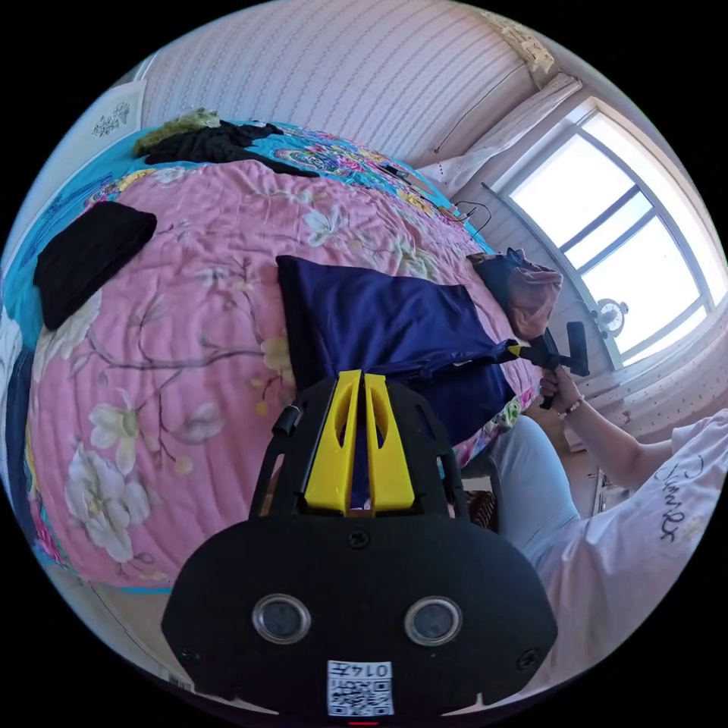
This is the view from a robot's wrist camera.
**I want to know how far the point at (268, 378) is from the point at (489, 444). Use m.**
0.635

**camera to the point at (268, 378) distance pls
Use m.**
0.235

**Depth to the point at (489, 444), please. Use m.**
0.572

**Could you estimate how far the point at (236, 396) is from the camera in m?**
0.209

**I'd like to know which is nearer the camera: the point at (509, 411) or the point at (422, 353).**
point at (422, 353)

**Depth of the point at (381, 295) from the viewer in m?**
0.386

